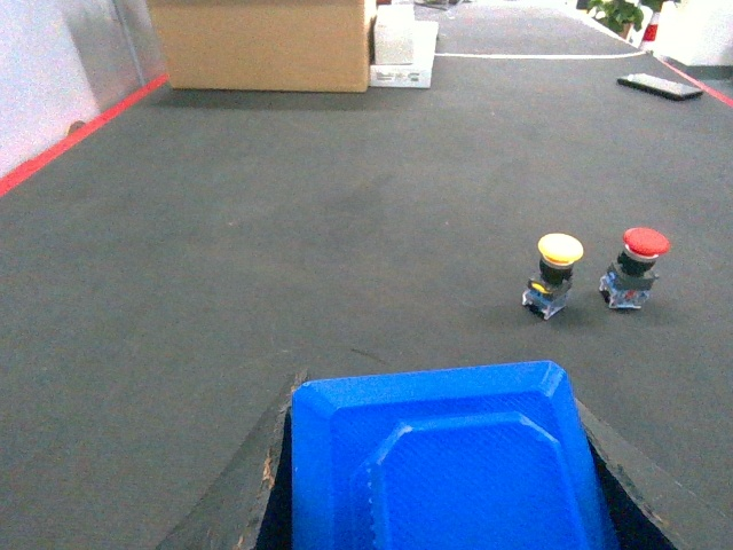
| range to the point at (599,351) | 0.42 m |
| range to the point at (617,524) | 0.07 m |
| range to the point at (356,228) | 0.60 m |
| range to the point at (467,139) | 0.83 m |
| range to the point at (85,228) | 0.61 m |
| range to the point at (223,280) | 0.52 m |
